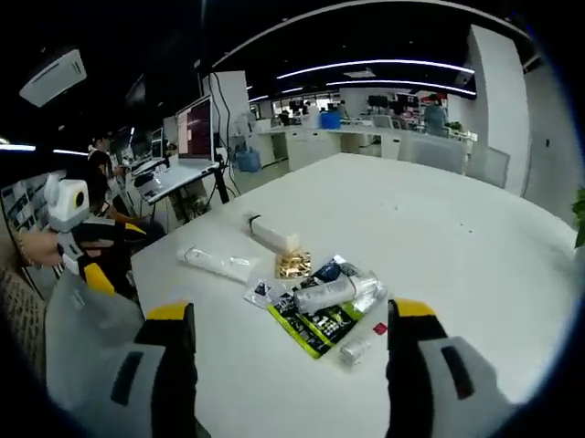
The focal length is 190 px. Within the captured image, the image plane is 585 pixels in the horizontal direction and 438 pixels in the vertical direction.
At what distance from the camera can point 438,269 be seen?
26.2 centimetres

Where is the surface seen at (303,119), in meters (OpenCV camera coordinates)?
(0.210, -1.553, 2.733)

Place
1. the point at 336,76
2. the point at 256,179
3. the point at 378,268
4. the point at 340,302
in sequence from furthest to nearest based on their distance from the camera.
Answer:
the point at 336,76 > the point at 256,179 > the point at 378,268 > the point at 340,302

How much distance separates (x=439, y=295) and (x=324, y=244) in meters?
0.245

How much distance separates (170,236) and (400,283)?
22.68 inches

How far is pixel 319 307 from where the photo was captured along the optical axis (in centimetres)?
23.7

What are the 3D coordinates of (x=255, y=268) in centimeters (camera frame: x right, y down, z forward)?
(-6.5, 9.3, 34.3)

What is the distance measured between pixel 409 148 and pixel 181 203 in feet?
6.075

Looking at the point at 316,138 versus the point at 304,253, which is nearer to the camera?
the point at 304,253

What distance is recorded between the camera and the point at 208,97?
0.474 metres

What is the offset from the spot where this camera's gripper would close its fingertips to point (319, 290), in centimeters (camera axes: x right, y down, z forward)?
(2.7, 4.0, 11.3)

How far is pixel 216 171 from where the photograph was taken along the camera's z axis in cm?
57.6

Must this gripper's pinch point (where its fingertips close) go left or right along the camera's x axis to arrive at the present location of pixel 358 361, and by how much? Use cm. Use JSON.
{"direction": "right", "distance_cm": 7.0}

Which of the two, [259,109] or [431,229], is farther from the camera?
[259,109]

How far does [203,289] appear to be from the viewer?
0.305 metres

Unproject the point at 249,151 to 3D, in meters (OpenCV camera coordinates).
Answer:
(-0.779, -1.305, 3.484)

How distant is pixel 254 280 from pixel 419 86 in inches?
235.89

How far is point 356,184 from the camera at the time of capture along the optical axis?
0.629 meters

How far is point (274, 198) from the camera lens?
1.991ft

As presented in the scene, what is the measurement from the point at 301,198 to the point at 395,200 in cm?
28.6

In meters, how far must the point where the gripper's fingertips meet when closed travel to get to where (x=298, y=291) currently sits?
0.124

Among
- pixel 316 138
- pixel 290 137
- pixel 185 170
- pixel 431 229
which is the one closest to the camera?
pixel 431 229

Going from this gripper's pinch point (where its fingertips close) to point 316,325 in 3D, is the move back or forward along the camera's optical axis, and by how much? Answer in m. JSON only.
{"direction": "forward", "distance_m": 0.099}

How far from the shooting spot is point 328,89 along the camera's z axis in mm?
4428

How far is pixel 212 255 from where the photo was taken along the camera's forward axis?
1.161 feet

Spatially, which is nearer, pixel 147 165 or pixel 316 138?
pixel 147 165

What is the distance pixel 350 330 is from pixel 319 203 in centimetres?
37.8
